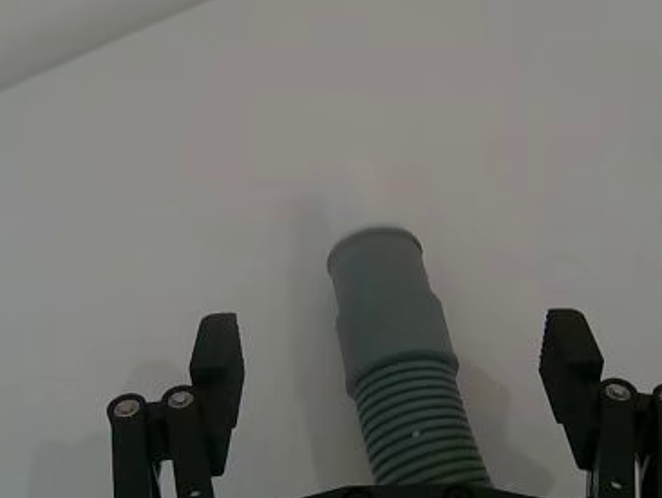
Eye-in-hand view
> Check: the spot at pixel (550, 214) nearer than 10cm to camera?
no
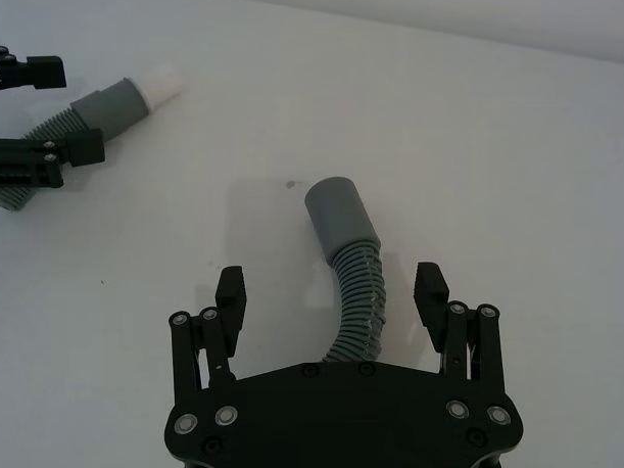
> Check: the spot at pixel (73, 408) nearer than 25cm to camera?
yes
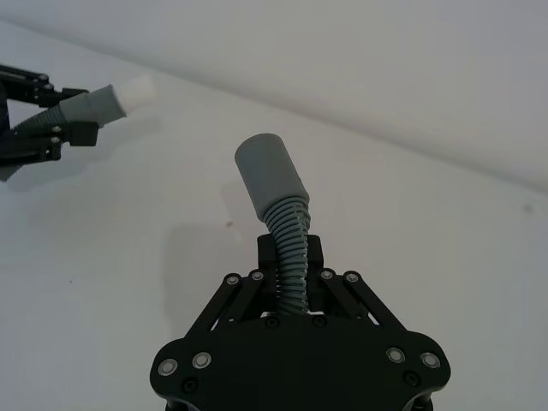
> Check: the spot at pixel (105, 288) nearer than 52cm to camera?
yes
